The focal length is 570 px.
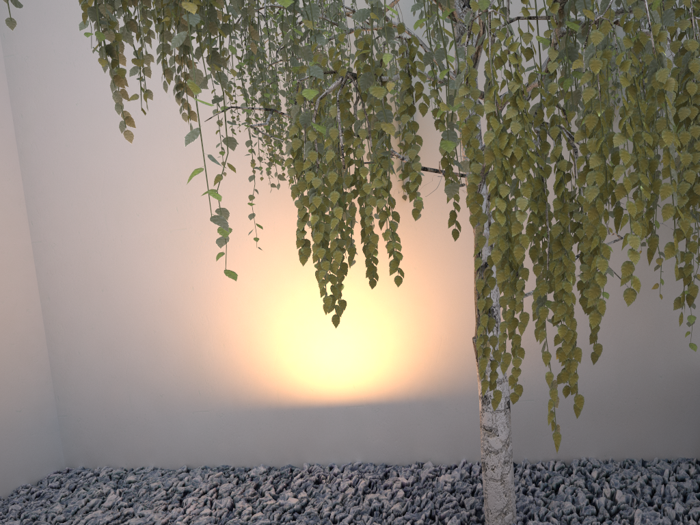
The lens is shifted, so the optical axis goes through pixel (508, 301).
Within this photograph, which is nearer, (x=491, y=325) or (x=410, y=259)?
(x=491, y=325)

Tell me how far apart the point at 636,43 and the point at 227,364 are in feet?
8.19

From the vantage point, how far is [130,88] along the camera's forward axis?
2.64 m

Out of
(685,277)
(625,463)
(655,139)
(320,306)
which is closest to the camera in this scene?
(655,139)

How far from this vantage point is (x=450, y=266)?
2.51 metres

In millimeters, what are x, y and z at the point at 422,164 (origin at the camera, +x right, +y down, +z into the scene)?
(-395, -590, 2476)

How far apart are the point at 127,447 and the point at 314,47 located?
8.61 ft

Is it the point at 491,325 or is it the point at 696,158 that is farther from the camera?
the point at 491,325

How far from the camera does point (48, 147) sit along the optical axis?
274 centimetres

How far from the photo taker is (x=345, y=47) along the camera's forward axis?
247cm

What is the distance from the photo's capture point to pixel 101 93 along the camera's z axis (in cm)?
267

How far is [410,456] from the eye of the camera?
2645mm

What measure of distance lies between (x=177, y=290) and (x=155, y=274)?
5.2 inches

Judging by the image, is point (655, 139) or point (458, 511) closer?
point (655, 139)

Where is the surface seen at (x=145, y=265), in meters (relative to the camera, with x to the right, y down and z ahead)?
(-1.75, -0.17, 2.73)

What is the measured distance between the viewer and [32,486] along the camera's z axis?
8.93 feet

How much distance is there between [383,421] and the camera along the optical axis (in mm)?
2645

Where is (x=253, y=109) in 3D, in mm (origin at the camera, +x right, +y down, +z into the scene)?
(-611, -450, 1343)

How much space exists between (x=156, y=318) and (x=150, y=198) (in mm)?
570

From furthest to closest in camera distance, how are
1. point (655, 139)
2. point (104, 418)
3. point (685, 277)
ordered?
point (104, 418)
point (685, 277)
point (655, 139)

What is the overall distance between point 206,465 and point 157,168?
144 cm

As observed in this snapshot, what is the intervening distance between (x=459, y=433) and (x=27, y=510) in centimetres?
184

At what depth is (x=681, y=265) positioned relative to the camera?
2.36 metres
